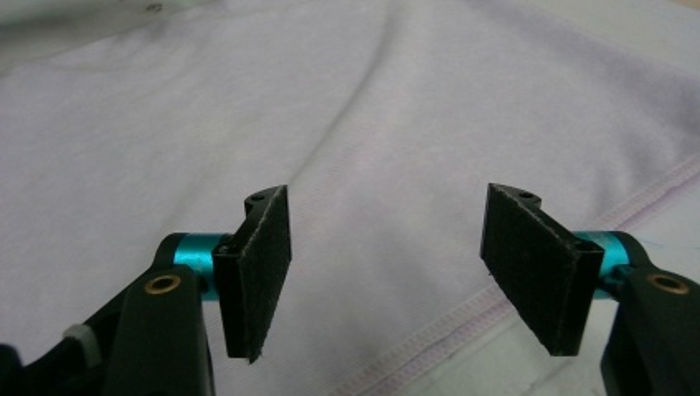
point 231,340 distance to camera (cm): 6.9
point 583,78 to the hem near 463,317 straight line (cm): 17.5
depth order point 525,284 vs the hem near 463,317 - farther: hem near 463,317
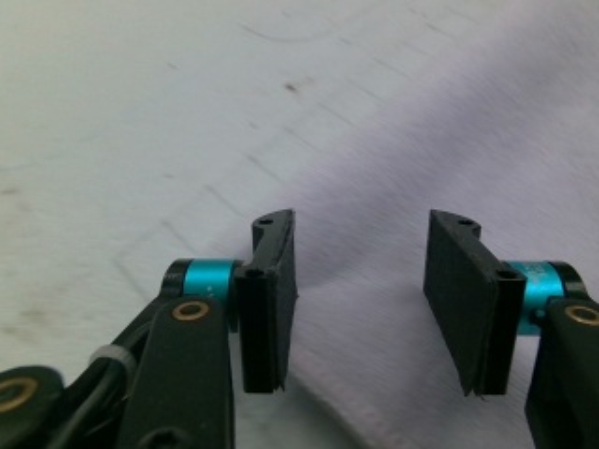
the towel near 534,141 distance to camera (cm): 15.3
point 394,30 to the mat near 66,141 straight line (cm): 15.4
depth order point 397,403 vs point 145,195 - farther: point 145,195
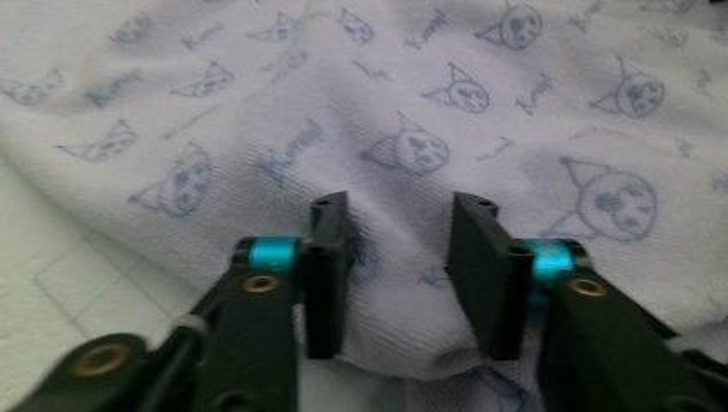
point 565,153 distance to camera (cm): 14.1
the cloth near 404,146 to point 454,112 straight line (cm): 5.1
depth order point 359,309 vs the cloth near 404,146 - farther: cloth near 404,146
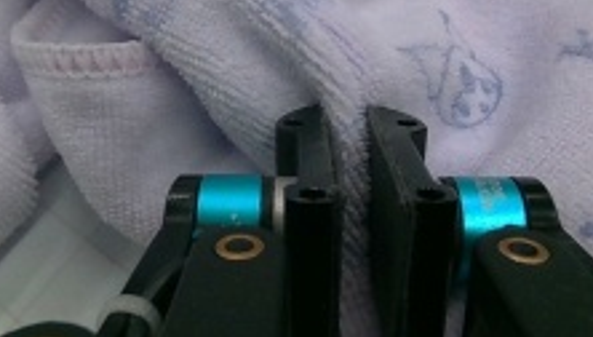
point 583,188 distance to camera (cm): 9.6
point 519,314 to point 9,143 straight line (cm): 8.3
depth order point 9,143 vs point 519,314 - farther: point 9,143
